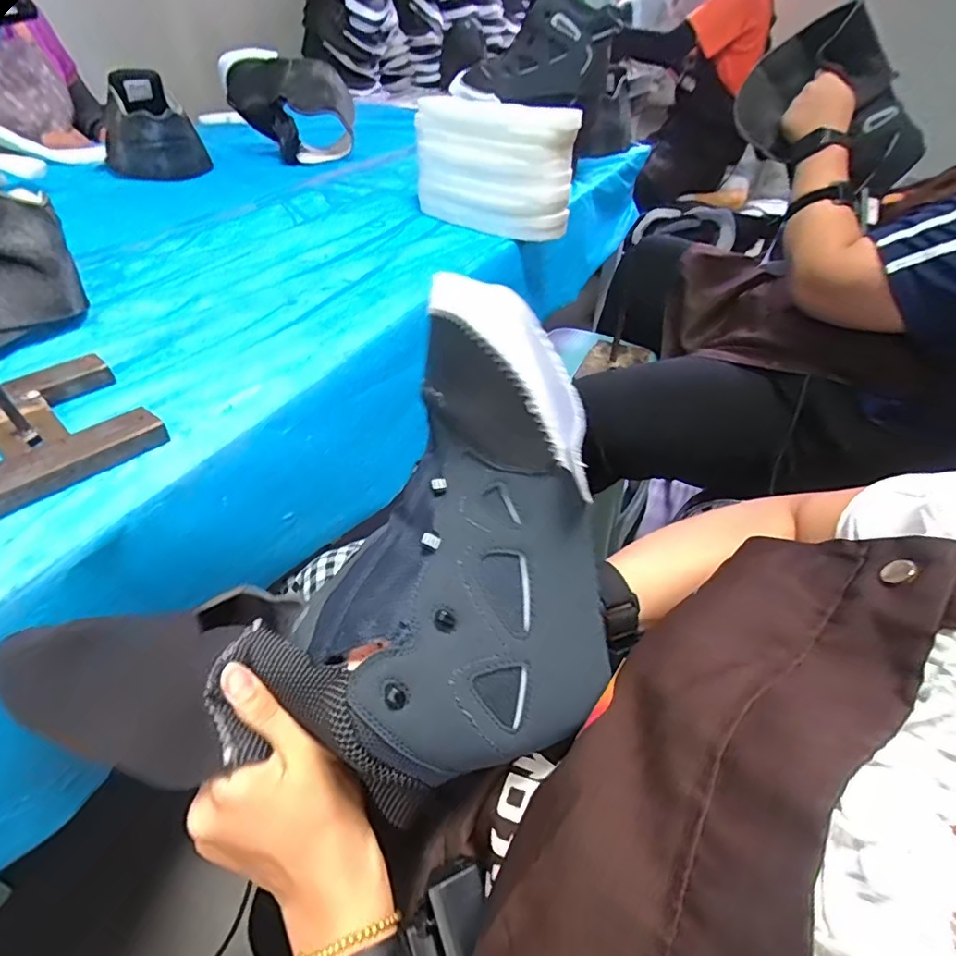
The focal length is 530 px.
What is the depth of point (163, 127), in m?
0.95
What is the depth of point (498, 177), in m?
0.76
